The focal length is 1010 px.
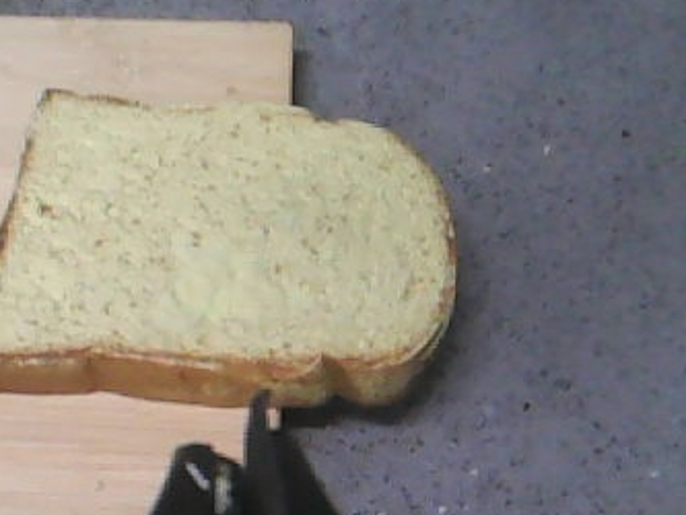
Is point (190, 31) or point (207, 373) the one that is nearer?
point (207, 373)

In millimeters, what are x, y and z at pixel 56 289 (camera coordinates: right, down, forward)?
(-84, 10, 293)

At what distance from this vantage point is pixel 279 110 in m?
0.34

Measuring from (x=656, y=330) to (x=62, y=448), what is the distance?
190mm

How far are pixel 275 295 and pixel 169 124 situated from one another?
0.08 meters

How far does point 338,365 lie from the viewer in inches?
11.15

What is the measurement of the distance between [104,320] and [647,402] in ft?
0.54

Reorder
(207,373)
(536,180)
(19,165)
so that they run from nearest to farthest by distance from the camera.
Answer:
1. (207,373)
2. (19,165)
3. (536,180)

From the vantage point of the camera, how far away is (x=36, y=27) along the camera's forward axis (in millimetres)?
390

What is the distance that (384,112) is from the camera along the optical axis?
396 millimetres

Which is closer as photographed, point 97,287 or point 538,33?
point 97,287

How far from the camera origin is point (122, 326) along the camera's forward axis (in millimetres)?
286

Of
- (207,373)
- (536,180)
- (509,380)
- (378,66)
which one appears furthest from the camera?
(378,66)

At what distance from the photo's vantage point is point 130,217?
1.026 ft

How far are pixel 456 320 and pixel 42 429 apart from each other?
136mm

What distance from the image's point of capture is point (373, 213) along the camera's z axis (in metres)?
0.32

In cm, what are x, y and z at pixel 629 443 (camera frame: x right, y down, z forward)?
(8.3, 5.5, 31.3)

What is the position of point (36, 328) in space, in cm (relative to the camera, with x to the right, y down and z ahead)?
(-8.8, 2.1, 28.3)

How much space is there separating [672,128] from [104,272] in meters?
0.23

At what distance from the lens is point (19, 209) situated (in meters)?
0.31

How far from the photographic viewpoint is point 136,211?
1.032 feet

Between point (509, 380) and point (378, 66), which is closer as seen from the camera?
point (509, 380)

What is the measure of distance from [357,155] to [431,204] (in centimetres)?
3.0
